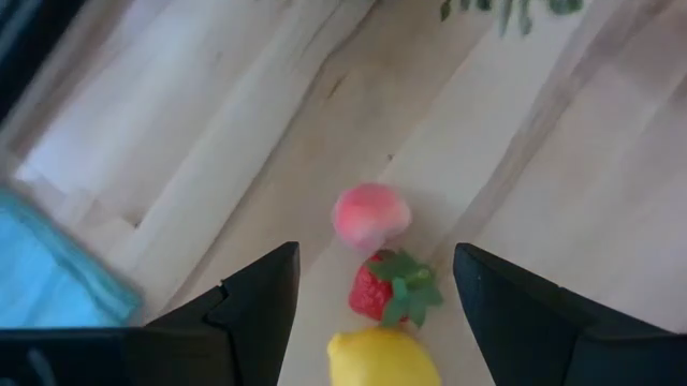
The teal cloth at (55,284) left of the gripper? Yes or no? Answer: yes
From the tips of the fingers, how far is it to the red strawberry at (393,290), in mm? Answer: 45 millimetres away.
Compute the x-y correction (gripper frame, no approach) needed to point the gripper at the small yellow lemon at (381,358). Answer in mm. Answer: Move the gripper 5 millimetres right and 59 millimetres down.
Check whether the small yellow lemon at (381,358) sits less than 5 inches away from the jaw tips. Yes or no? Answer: yes
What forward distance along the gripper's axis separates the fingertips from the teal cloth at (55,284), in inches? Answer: Around 2.4 inches forward.
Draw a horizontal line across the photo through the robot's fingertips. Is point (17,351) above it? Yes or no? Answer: No.
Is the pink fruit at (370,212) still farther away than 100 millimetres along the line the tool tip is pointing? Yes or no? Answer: no
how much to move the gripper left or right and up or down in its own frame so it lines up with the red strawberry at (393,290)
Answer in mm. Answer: In the gripper's own frame, pointing the fingers straight at the red strawberry at (393,290) calls for a shift of 10 millimetres right and 33 millimetres down.
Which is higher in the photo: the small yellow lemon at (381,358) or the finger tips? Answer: The finger tips are higher in the photo.
